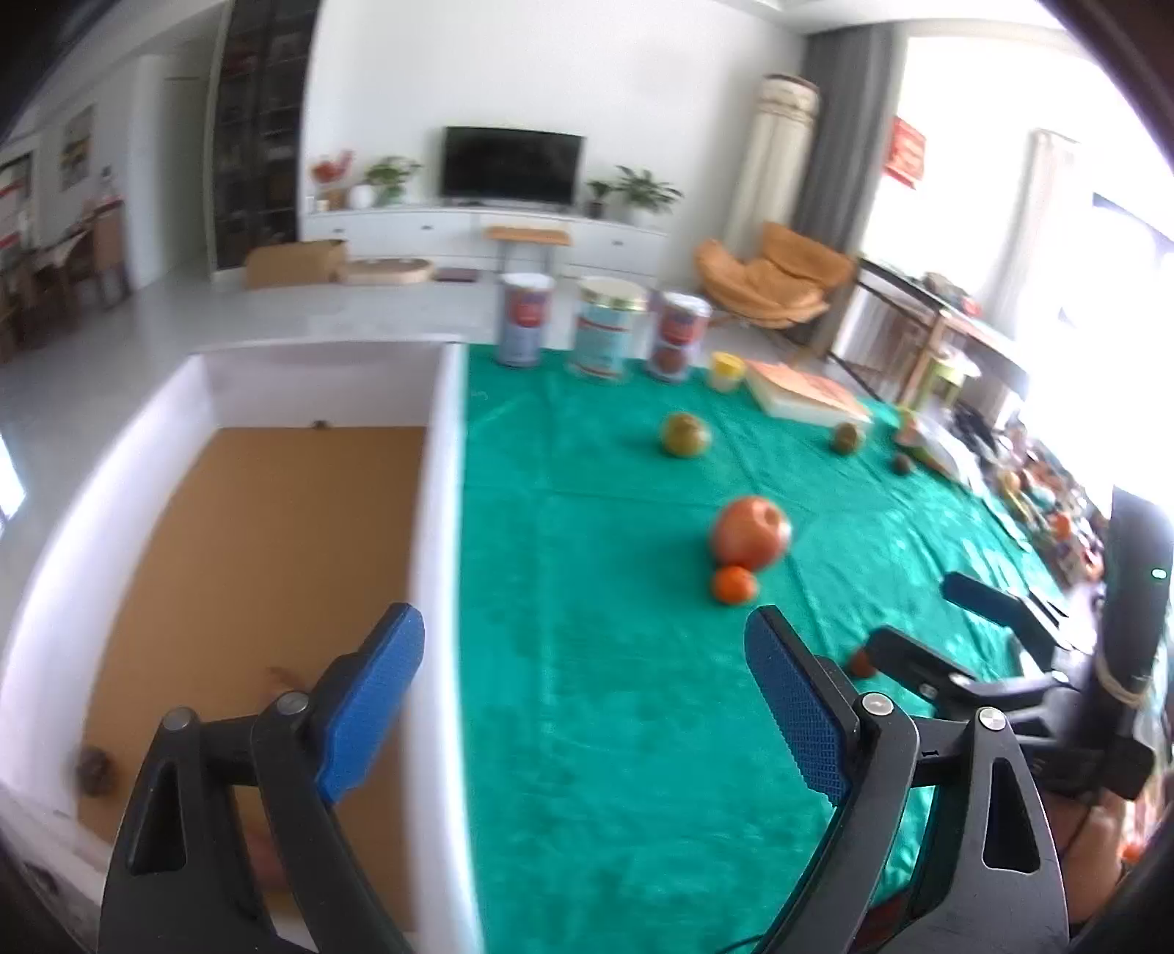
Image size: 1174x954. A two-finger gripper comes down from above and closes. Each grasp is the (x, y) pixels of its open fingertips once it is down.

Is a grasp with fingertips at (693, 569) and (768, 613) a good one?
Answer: Yes

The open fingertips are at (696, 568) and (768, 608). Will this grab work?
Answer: Yes

